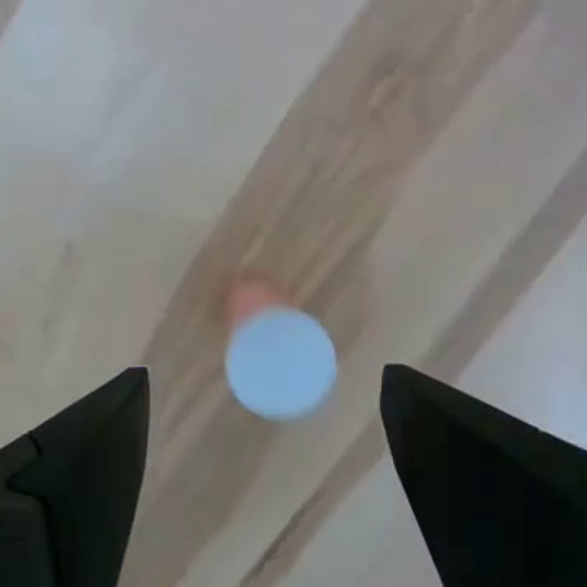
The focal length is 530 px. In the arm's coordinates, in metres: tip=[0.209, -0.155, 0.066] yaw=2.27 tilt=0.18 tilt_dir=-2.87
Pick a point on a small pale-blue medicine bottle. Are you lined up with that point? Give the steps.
Small pale-blue medicine bottle: pixel (281, 362)
Where the gripper would land: (255, 366)
Offset right in the picture: about 0.006 m
Offset up in the picture: about 0.001 m
Picture right, in the arm's axes = (cos(yaw), sin(yaw)) = (cos(2.27), sin(2.27)) = (-0.644, 0.765)
Picture up, in the arm's axes = (-sin(yaw), cos(yaw)) = (-0.765, -0.644)
Move = offset right * picture right + offset up * picture up = 0.006 * (-0.644, 0.765) + 0.001 * (-0.765, -0.644) = (-0.005, 0.004) m
Target = tip + move = (0.209, -0.155) + (-0.005, 0.004) = (0.204, -0.151) m
Length of the move = sqrt((-0.005)^2 + 0.004^2) = 0.006 m
Lined up (within 0.02 m)? 0.006 < 0.02, so yes
